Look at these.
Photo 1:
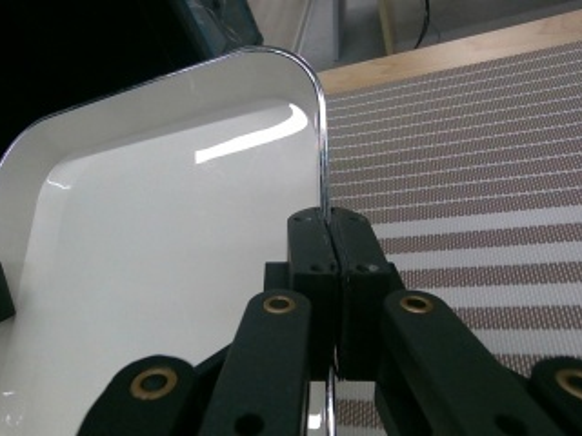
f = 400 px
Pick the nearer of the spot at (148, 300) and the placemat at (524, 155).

The spot at (148, 300).

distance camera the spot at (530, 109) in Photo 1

Roughly 257 millimeters.

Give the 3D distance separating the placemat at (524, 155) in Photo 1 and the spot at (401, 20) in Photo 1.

Roughly 1408 millimeters.

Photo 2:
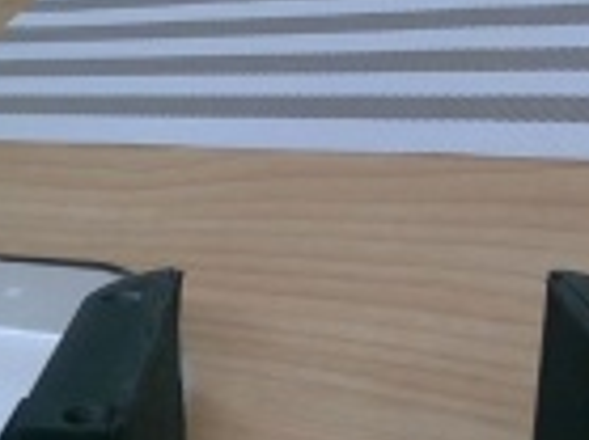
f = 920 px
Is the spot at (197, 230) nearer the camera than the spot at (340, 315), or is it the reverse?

The spot at (340, 315).

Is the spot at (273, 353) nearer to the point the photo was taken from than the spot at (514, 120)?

Yes.

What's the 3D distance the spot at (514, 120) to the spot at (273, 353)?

Roughly 92 millimeters.

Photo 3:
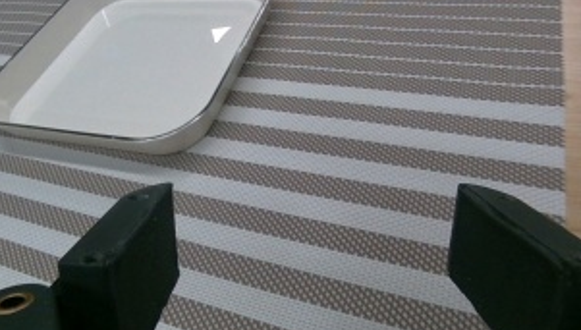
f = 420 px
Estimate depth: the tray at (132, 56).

Roughly 264 millimeters.

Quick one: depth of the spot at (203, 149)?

Roughly 206 millimeters.

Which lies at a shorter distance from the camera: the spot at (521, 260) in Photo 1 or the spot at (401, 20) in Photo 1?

The spot at (521, 260) in Photo 1.

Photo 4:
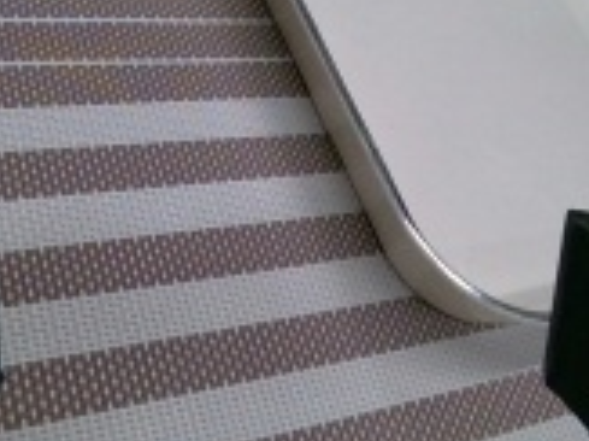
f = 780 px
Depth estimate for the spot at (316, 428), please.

Roughly 157 millimeters.

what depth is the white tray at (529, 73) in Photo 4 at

Roughly 249 millimeters.

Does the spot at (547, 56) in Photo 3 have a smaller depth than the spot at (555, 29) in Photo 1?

Yes.

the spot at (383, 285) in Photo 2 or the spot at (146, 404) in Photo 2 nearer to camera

The spot at (146, 404) in Photo 2.

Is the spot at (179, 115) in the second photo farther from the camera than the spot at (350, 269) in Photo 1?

Yes.

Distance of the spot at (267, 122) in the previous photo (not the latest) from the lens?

Roughly 210 millimeters.

